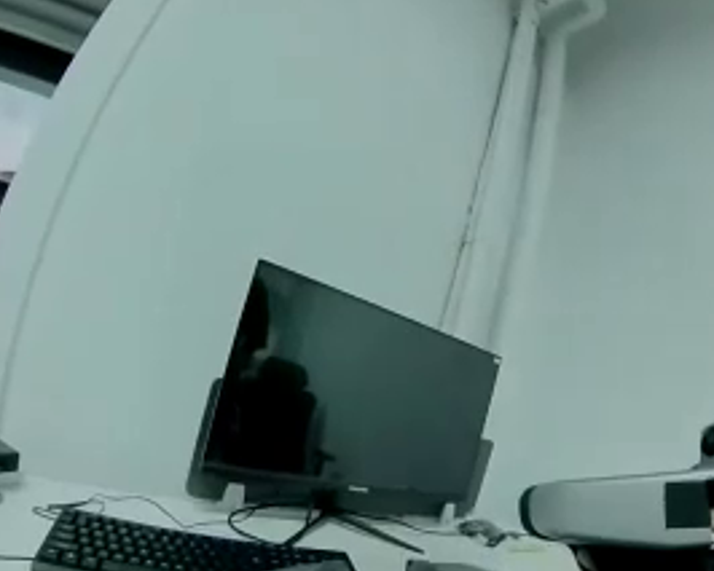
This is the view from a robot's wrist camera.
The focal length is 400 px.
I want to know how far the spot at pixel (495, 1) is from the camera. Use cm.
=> 147.4 centimeters
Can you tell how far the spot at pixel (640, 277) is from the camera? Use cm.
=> 105.6 centimeters
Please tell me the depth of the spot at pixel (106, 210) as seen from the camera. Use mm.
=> 746 millimeters
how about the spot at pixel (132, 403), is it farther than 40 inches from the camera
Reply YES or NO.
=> NO
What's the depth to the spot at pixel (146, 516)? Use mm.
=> 566 millimeters
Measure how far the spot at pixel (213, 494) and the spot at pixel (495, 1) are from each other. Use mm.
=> 1927 millimeters
